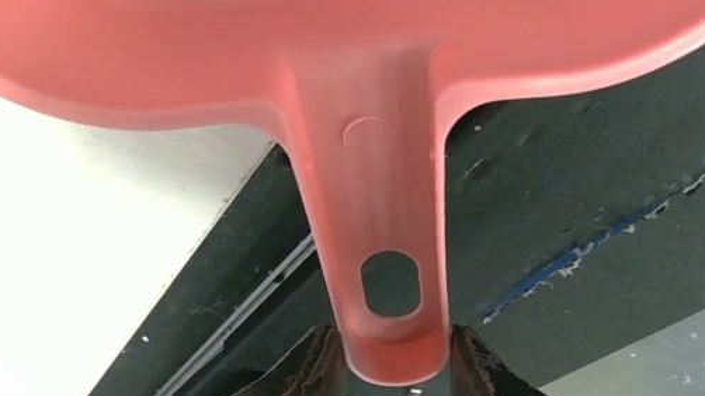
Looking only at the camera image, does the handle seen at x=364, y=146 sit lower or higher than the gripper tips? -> higher
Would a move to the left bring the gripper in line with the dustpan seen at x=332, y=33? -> yes
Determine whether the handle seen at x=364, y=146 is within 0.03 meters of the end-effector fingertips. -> no
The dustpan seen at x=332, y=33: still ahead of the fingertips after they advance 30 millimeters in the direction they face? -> no
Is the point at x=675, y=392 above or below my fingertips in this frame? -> below
